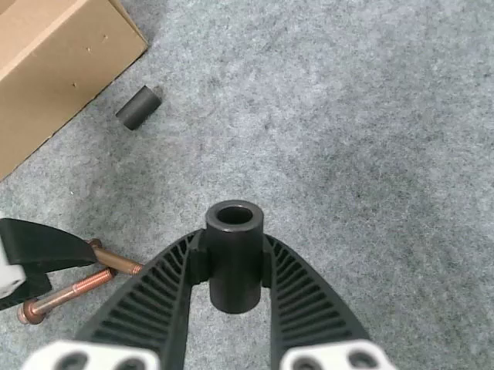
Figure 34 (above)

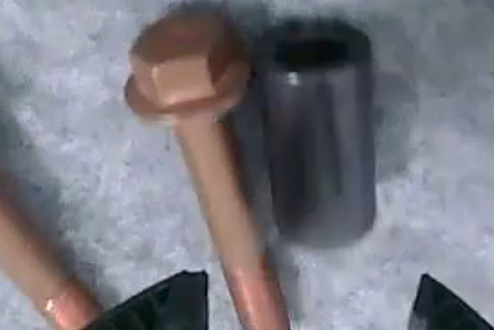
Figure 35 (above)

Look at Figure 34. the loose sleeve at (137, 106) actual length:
35 millimeters
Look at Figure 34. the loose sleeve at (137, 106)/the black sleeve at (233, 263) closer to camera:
The black sleeve
